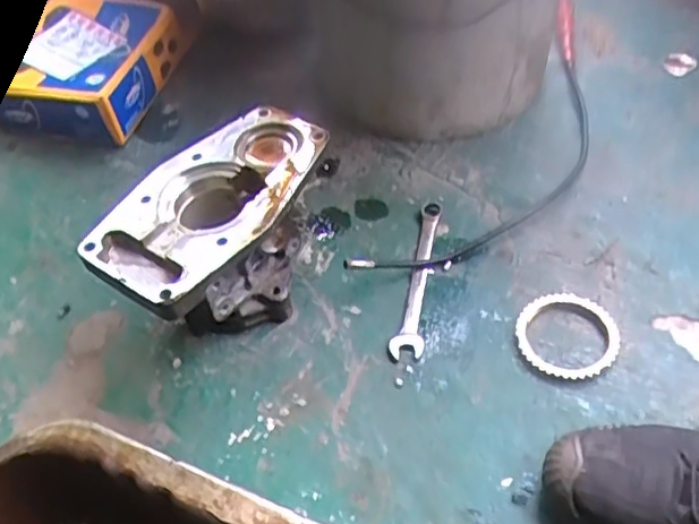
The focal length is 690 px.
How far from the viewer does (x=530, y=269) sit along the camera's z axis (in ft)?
1.99

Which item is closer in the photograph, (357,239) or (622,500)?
(622,500)

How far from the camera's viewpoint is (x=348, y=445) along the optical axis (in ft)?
1.68

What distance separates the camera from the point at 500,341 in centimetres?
56.9

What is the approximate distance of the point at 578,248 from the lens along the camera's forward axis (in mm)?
609

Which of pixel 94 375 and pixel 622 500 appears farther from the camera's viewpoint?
pixel 94 375

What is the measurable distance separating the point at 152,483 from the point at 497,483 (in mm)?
234

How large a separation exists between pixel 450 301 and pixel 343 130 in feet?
0.78

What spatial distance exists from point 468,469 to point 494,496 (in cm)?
2.5

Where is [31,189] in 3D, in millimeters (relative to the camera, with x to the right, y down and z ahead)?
(-318, -72, 694)

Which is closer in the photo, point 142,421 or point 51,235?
point 142,421

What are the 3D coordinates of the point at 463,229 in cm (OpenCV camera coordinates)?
(10.2, -2.9, 61.9)

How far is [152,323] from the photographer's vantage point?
584 mm

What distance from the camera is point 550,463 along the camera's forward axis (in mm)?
459

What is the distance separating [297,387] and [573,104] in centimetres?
39.1

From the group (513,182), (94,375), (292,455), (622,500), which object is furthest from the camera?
(513,182)

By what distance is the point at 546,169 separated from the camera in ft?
2.16

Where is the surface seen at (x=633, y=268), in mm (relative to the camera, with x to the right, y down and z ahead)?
(241, 6, 587)

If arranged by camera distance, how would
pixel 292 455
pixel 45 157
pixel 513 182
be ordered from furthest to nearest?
1. pixel 45 157
2. pixel 513 182
3. pixel 292 455

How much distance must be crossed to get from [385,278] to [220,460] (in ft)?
0.65

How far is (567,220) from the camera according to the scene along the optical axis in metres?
0.63

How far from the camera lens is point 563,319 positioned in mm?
560

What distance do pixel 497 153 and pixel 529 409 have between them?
10.37 inches
